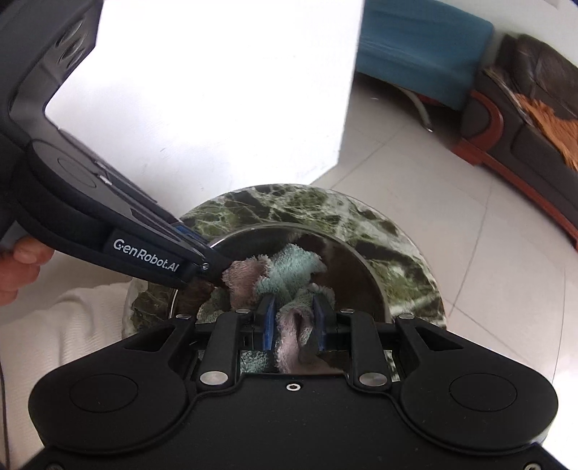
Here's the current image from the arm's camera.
Where along the depth axis is the bowl at (346,267), counting from the camera in mm? Answer: 156 millimetres
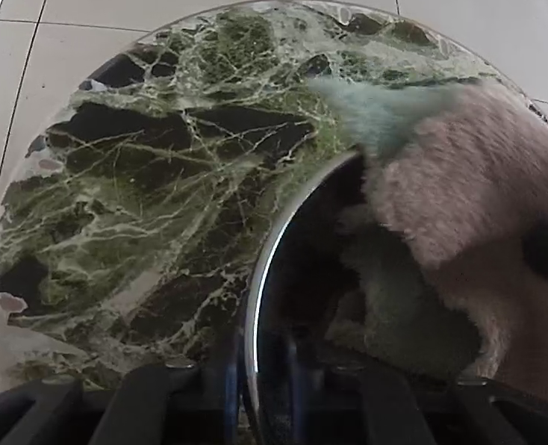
Where along the depth axis is the shiny steel bowl at (301,265), counting from the camera in mm? Answer: 142 millimetres
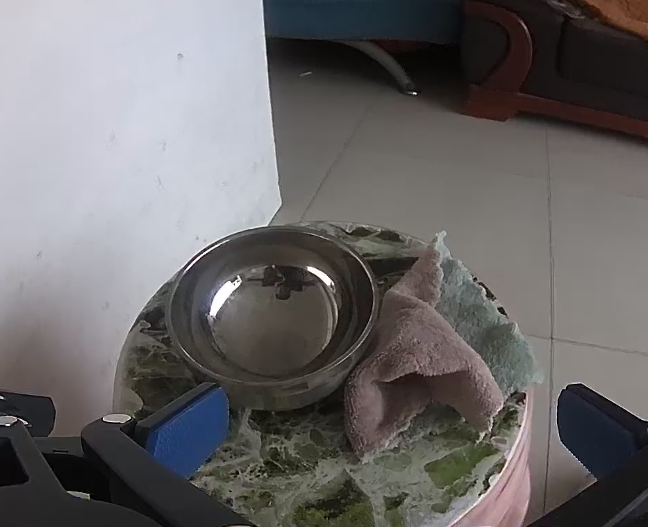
Where along the depth axis is point (103,172), counting from the camera in mm? Answer: 654 millimetres
